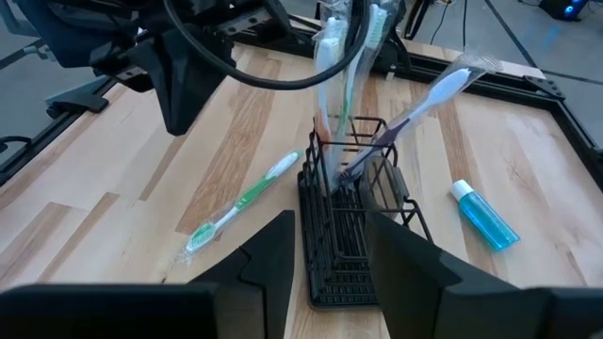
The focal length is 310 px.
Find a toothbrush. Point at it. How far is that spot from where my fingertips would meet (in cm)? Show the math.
Where the fingertips would meet: pixel (331, 223), depth ≈ 10.9 cm
Toothbrush: pixel (208, 230), depth ≈ 31.0 cm
Ahead = object depth - fingertip depth = 31.0 - 10.9 = 20.1 cm
Right of the fingertips ≈ -10.5 cm
Down from the fingertips ≈ 4.1 cm
Distance = √(ahead² + right² + down²) = √(20.1² + (-10.5)² + 4.1²) = 23.0 cm
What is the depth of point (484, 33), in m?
3.271
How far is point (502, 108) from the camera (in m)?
0.553
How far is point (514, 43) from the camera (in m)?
3.191
